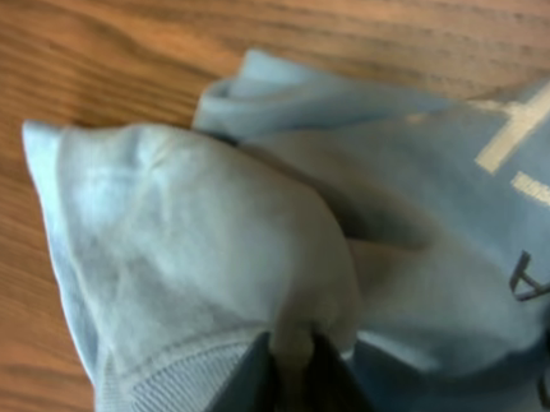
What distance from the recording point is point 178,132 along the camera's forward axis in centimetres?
15.7

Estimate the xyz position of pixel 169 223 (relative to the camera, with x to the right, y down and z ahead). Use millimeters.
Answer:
(-39, 7, 155)

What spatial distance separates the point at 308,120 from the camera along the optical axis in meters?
0.150

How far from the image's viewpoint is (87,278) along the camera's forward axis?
17.5 centimetres

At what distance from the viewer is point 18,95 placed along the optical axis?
0.593ft

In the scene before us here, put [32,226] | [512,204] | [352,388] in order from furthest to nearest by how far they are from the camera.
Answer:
[32,226] → [512,204] → [352,388]

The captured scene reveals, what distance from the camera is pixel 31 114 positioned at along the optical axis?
181 millimetres

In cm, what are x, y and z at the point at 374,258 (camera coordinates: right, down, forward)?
(3.5, 1.8, 14.4)

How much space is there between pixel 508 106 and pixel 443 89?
0.022 m

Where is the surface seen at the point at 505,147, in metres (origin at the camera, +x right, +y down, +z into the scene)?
(0.078, -0.020, 0.135)

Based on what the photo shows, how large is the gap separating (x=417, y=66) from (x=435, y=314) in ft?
0.281

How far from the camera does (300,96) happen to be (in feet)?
0.485

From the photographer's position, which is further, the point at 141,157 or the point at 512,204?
the point at 141,157

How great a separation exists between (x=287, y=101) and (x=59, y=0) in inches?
4.05

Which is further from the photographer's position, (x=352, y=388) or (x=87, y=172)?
(x=87, y=172)

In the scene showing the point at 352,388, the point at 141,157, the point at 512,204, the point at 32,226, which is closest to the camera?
the point at 352,388

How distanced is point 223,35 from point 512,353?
154 millimetres

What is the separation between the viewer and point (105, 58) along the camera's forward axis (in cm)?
16.8

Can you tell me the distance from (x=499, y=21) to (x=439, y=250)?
79 mm

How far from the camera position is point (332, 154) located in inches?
5.82

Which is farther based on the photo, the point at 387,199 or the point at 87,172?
the point at 87,172

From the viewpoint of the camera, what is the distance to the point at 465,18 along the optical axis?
0.442 feet

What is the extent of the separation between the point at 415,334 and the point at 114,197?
0.124 m
